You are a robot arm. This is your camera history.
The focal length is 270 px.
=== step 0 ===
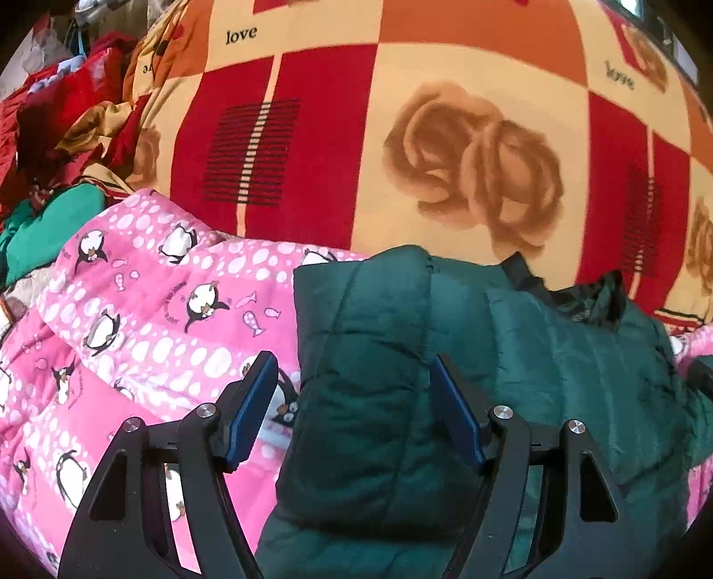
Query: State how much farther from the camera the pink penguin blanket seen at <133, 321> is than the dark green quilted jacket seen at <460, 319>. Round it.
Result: 3 cm
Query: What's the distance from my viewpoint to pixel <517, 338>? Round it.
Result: 16 cm
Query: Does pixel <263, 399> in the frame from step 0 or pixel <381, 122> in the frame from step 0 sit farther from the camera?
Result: Pixel <381, 122> in the frame from step 0
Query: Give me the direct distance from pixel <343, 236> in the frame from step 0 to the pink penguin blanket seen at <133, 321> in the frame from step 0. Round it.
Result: 23 cm
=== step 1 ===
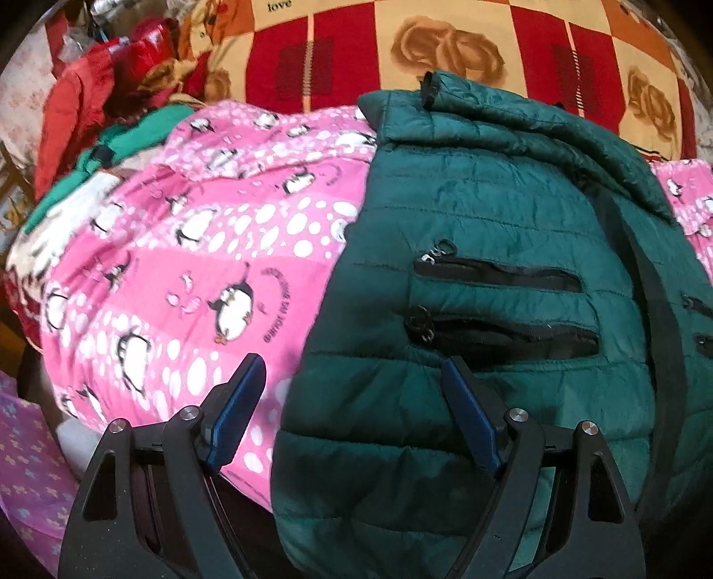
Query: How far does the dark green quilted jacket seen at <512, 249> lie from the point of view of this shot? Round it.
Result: 15 cm
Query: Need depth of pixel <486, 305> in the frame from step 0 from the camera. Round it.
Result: 18 cm
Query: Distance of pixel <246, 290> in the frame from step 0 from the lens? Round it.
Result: 23 cm
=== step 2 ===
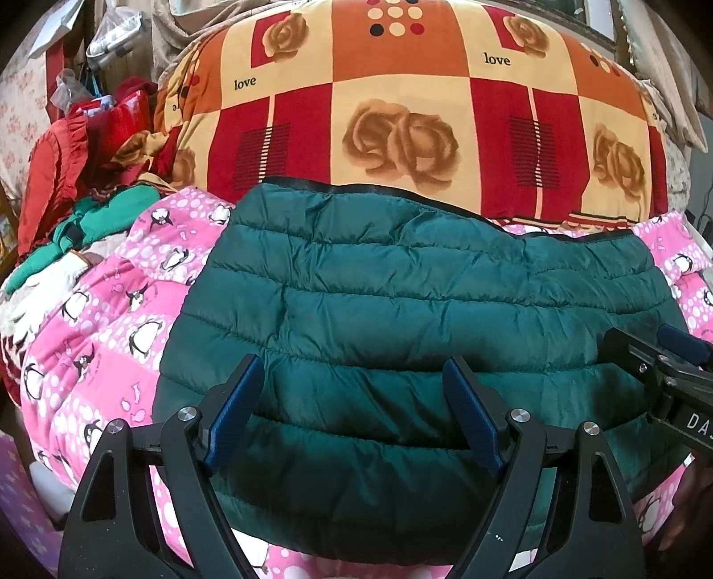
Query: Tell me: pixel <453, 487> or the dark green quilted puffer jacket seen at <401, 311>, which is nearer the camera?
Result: Pixel <453, 487>
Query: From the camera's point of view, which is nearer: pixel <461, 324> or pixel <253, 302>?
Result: Pixel <461, 324>
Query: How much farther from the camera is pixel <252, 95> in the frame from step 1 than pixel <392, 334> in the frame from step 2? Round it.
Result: 28 cm
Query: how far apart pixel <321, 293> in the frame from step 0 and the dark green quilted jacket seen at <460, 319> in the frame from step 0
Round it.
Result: 9 cm
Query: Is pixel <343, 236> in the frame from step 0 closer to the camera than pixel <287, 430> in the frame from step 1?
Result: Nope
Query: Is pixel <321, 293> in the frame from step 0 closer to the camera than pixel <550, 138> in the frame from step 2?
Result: Yep
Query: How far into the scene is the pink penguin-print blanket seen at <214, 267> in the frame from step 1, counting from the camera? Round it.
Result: 20 cm
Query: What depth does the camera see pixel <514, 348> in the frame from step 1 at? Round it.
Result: 12 cm
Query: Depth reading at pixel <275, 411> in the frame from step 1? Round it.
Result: 14 cm
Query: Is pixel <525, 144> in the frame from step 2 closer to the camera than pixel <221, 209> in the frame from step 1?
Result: Nope
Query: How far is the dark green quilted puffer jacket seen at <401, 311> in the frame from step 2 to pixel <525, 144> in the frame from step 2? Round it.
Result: 47 cm
